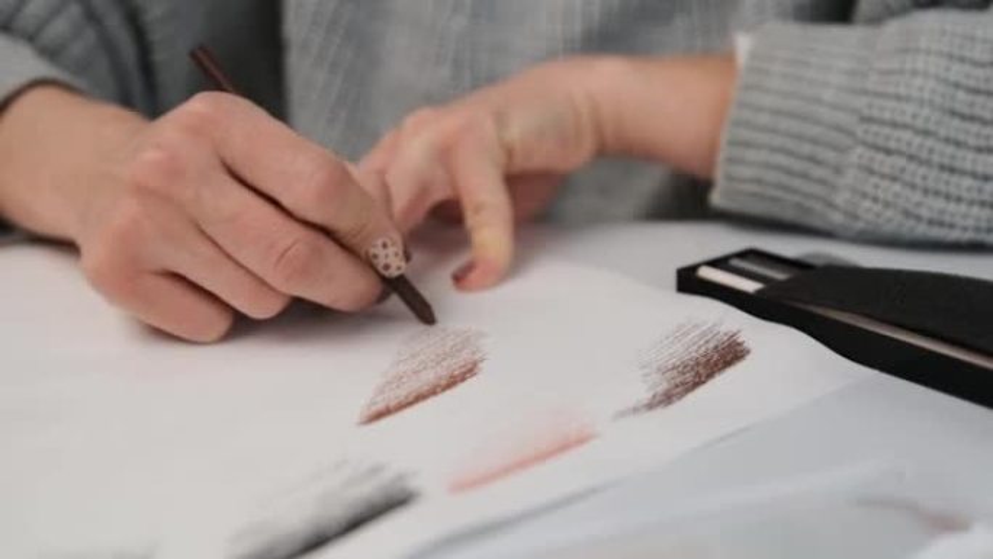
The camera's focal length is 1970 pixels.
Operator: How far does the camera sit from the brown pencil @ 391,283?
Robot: 65.5 centimetres
